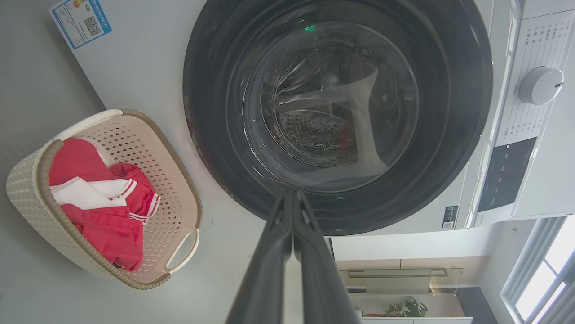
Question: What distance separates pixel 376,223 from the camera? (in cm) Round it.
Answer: around 38 cm

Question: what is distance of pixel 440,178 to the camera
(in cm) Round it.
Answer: around 34 cm

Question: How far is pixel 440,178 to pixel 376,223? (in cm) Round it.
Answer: around 12 cm

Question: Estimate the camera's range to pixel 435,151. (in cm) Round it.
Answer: around 33 cm

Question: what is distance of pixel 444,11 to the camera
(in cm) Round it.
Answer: around 25 cm

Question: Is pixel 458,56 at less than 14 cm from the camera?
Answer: no

